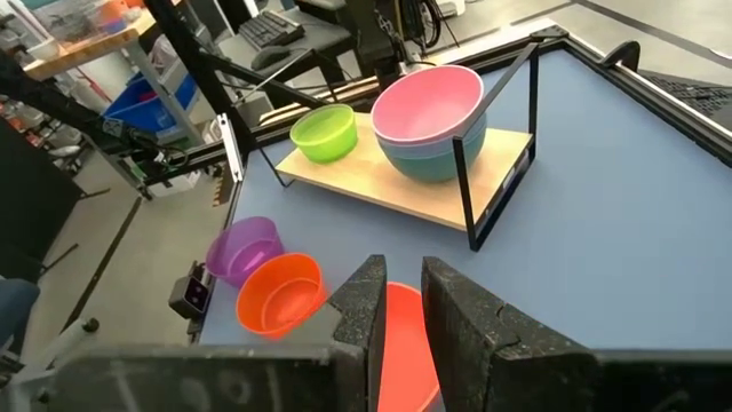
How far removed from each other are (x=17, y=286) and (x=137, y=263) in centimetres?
87.3

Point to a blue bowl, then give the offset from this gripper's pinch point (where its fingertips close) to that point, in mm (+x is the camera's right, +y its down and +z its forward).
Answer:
[429, 163], offset (62, -75, 343)

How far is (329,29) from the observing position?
1098 mm

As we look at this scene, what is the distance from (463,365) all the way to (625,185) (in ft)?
1.674

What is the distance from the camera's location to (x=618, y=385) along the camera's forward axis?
0.034 m

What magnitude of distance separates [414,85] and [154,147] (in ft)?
2.213

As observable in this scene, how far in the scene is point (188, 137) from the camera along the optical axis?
7.678 ft

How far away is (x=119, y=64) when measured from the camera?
3069 millimetres

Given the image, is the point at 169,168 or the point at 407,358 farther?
the point at 169,168

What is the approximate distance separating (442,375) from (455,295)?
21mm

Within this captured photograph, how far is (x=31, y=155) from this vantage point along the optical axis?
9.363 feet

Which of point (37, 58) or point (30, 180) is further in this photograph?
point (30, 180)

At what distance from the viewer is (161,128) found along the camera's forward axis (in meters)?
2.347

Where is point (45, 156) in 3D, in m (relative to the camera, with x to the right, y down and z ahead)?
(-2.662, -0.431, 2.967)

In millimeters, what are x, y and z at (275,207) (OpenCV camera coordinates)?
(-175, -2, 676)

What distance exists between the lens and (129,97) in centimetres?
255.2

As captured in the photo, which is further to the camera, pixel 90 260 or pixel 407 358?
pixel 90 260

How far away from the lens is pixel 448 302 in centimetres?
7.6
